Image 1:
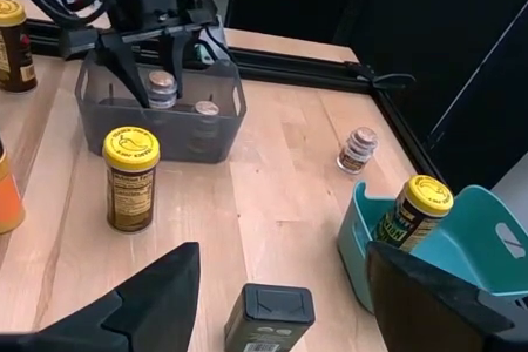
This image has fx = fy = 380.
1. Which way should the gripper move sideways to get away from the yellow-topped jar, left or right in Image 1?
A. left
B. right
B.
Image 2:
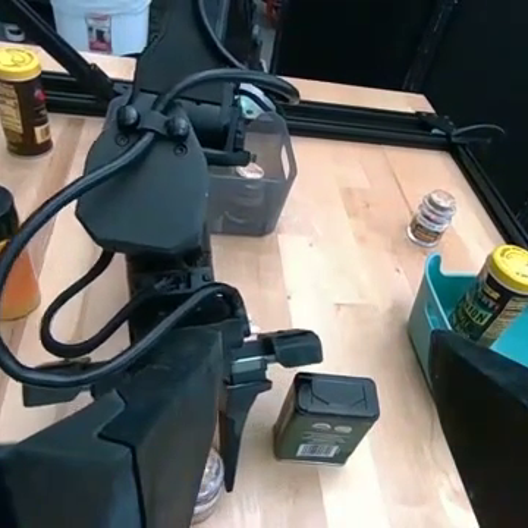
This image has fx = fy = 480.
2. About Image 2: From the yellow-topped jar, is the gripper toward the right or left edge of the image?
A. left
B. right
A.
